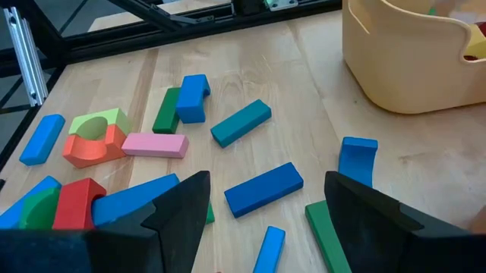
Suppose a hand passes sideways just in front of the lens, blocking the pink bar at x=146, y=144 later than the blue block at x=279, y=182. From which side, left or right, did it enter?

Right.

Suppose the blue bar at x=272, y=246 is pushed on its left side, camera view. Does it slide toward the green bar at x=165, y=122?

No.

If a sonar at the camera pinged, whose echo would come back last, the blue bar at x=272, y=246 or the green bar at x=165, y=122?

The green bar.

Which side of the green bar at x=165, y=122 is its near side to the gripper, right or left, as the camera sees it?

Right.

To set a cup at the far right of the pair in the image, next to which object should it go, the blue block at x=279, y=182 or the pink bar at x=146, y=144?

The blue block.

